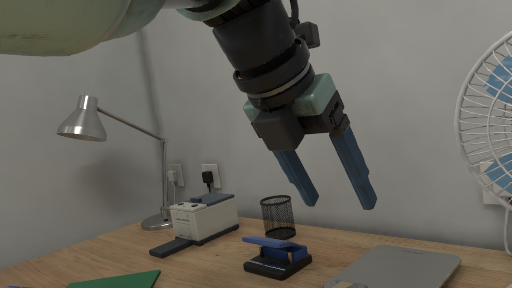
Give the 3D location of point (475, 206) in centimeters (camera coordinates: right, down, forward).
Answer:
(43.7, 12.4, 78.5)

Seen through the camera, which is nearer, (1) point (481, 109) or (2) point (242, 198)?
(1) point (481, 109)

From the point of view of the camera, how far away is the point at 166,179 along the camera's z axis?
133.2 centimetres

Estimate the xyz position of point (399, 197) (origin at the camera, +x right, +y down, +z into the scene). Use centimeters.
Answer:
(32.5, 12.1, 89.3)

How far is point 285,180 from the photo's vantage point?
112.3 cm

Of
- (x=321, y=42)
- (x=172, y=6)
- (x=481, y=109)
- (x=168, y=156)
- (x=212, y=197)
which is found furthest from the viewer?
(x=168, y=156)

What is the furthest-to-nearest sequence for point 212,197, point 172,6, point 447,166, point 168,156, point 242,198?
point 168,156 > point 242,198 > point 212,197 > point 447,166 > point 172,6

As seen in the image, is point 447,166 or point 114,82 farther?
point 114,82

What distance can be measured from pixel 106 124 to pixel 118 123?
4.5 centimetres

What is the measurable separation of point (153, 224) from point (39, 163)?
400 mm

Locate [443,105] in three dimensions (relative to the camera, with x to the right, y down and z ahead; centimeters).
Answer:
(37.7, -7.7, 79.4)

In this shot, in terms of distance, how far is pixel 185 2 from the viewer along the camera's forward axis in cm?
20.6

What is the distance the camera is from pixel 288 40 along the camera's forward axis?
31.8 cm

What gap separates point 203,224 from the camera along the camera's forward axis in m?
1.045

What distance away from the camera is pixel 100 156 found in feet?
4.495

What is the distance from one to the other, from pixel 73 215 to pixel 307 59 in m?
1.201

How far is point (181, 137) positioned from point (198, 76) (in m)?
0.251

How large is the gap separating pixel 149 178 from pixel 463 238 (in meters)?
1.082

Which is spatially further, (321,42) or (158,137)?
(158,137)

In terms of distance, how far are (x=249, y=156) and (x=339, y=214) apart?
0.335 meters

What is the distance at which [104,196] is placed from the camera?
1374mm

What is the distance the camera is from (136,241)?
117.4cm

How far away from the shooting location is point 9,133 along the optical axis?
1177 mm
